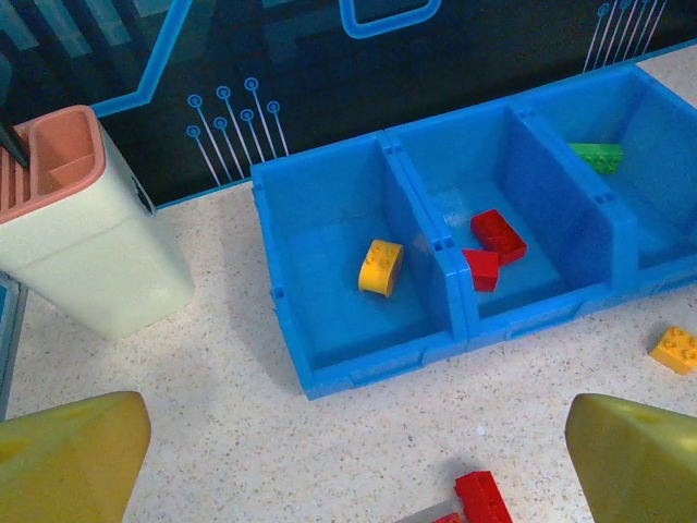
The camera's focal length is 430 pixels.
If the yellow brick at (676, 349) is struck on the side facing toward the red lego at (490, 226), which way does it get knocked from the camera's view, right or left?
right
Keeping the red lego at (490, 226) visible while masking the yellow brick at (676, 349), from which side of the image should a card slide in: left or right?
right
